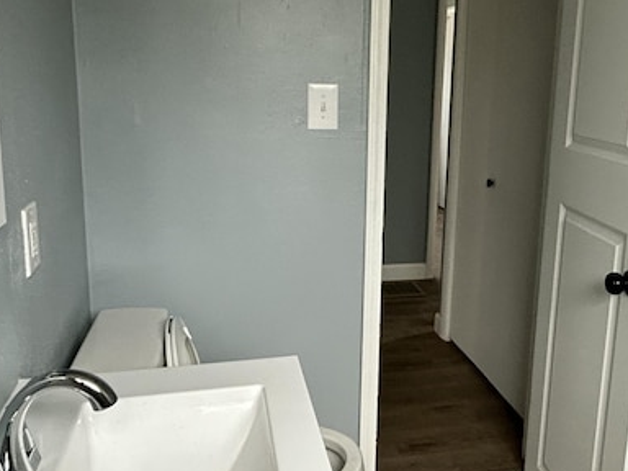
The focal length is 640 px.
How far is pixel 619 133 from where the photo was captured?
150 cm

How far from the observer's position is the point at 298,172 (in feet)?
5.93

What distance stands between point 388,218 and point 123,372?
310cm

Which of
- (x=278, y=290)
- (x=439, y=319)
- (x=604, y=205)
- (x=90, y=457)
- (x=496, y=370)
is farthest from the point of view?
(x=439, y=319)

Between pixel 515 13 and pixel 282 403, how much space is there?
194cm

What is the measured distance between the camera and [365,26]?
1735 millimetres

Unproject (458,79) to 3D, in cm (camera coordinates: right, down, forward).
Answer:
(69, -75, 300)

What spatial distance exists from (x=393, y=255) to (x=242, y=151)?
2.71 m

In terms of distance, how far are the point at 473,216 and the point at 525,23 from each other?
952mm

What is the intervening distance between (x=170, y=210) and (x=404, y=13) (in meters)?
2.63

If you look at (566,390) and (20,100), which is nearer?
(20,100)

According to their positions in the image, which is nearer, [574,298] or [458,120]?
[574,298]

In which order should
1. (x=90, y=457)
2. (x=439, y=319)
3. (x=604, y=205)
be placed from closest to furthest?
(x=90, y=457) < (x=604, y=205) < (x=439, y=319)

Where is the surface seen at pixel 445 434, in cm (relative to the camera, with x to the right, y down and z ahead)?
(51, 77, 248)

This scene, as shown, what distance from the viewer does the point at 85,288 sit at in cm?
177

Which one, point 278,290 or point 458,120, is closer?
point 278,290

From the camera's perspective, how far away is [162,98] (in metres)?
1.72

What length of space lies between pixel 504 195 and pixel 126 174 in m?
1.54

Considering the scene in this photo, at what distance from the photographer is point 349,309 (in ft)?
6.35

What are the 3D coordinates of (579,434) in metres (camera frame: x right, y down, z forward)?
(0.74, 0.55, 1.74)

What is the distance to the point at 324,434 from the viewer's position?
6.10 ft

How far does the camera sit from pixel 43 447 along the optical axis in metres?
0.99

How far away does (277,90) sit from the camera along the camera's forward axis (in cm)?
175
